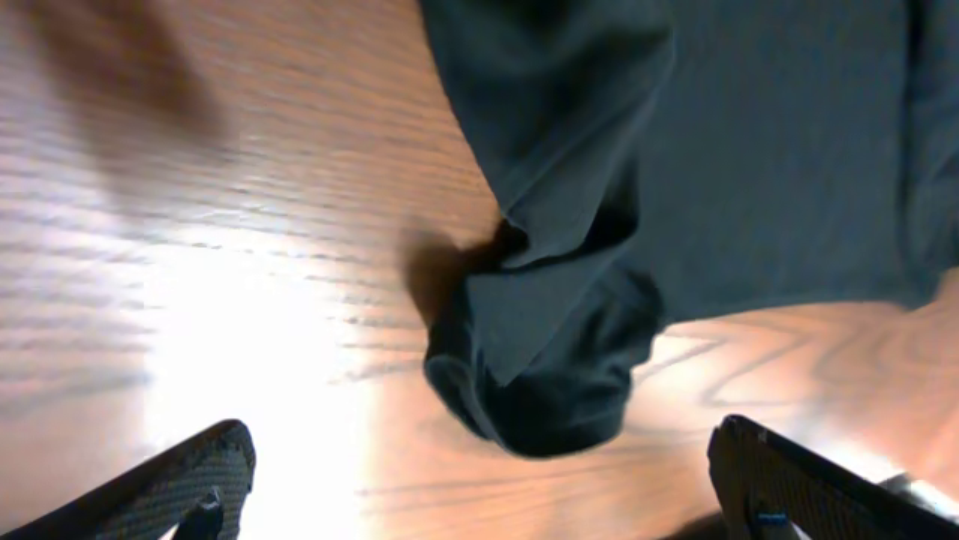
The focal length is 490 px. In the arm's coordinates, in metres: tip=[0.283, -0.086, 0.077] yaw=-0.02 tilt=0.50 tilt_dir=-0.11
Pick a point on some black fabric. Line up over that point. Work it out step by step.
Black fabric: at (714, 140)
Where the gripper would land: (352, 256)
Offset right in the picture ≈ 0.171 m
Offset up in the picture ≈ 0.021 m
Picture right, in the arm's axes = (cos(yaw), sin(yaw)) = (cos(-0.02), sin(-0.02)) = (1.000, -0.020)
Picture up, in the arm's axes = (-sin(yaw), cos(yaw)) = (0.020, 1.000)
Move = offset right · picture right + offset up · picture up = 0.171 · (1.000, -0.020) + 0.021 · (0.020, 1.000) = (0.171, 0.018) m
Goal = tip + move = (0.283, -0.086) + (0.171, 0.018) = (0.454, -0.068) m
Length of the move = √(0.171² + 0.018²) = 0.172 m
Lined up already (within 0.02 m)? 0.172 ≥ 0.02, so no
